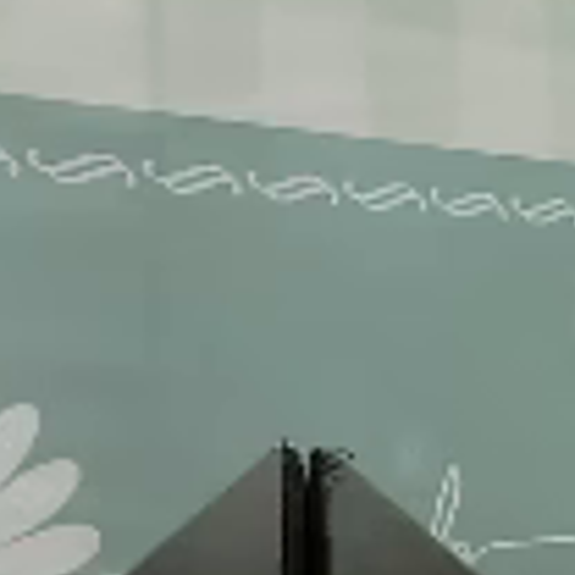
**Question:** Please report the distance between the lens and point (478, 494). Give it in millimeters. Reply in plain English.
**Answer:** The camera is separated from point (478, 494) by 427 mm.

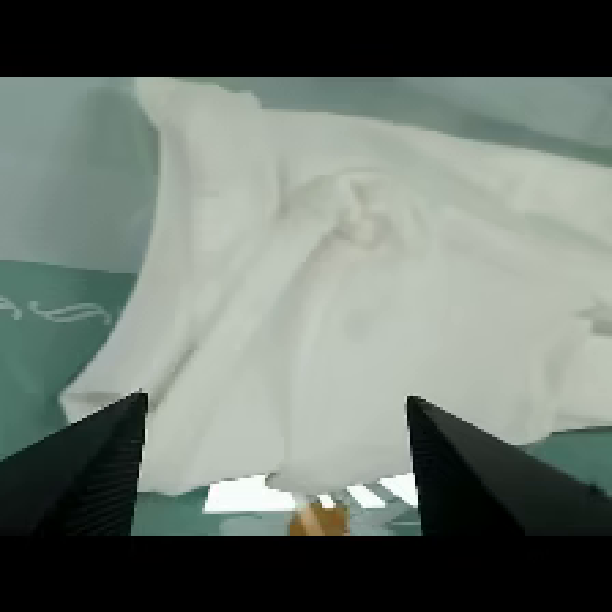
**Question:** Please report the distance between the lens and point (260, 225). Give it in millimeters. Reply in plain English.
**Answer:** The camera is separated from point (260, 225) by 277 mm.

